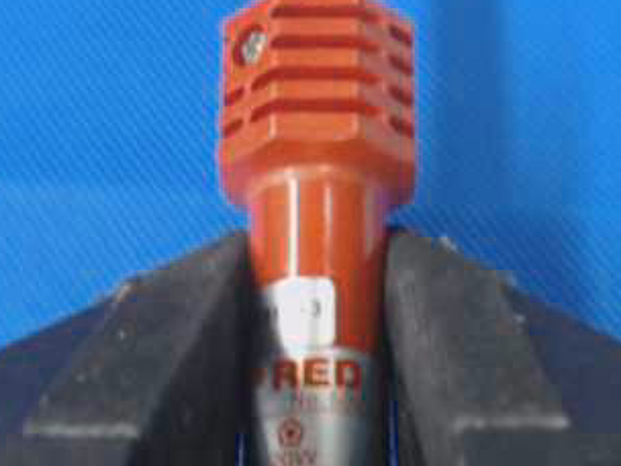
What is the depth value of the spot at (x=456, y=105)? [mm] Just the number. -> 195
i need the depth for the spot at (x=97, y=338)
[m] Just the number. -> 0.110
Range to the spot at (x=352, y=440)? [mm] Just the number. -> 144
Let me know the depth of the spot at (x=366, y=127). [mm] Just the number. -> 149
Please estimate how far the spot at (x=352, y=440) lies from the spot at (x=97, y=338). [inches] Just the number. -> 1.7
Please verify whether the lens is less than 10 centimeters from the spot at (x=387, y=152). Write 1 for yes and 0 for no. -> 0
